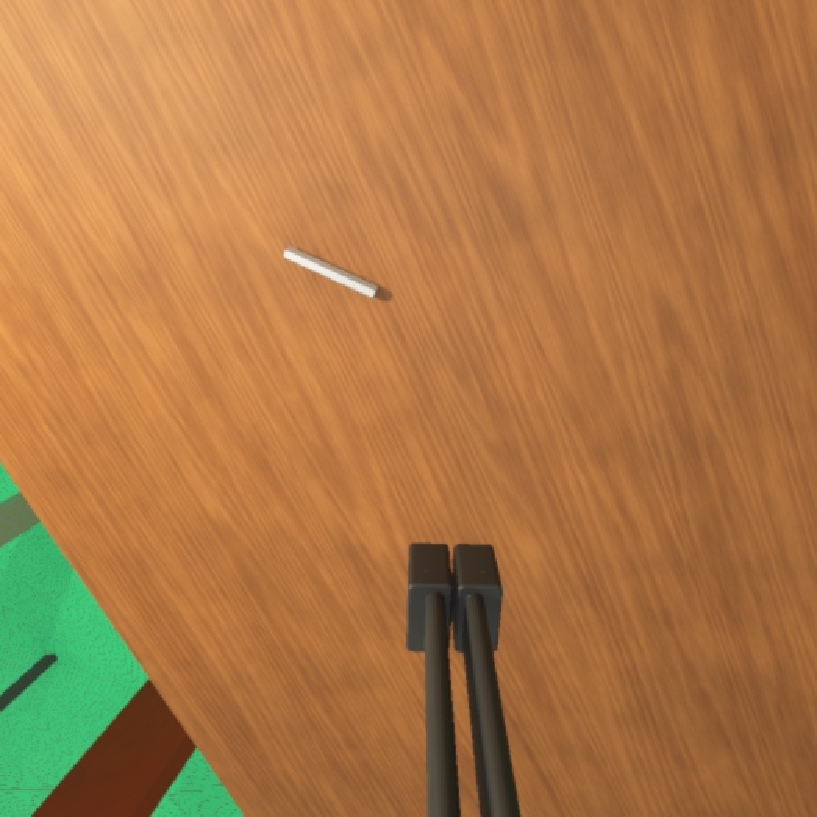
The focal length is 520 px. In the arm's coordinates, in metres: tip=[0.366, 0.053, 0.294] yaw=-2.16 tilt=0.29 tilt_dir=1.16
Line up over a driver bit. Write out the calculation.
Driver bit: at (331, 272)
Where the gripper would land: (529, 332)
Gap right in the image ≈ -0.124 m
Gap up in the image ≈ 0.028 m
Image right, in the arm's axes = (cos(yaw), sin(yaw)) = (cos(-2.16), sin(-2.16)) = (-0.556, -0.831)
Image up, in the arm's axes = (-sin(yaw), cos(yaw)) = (0.831, -0.556)
Move = gap right * image right + gap up * image up = -0.124 * (-0.556, -0.831) + 0.028 * (0.831, -0.556) = (0.092, 0.087) m
New position = tip + move = (0.366, 0.053) + (0.092, 0.087) = (0.458, 0.140) m
Distance to move = sqrt(0.092^2 + 0.087^2) = 0.127 m
Lined up before moving (within 0.02 m)? 0.127 >= 0.02, so no
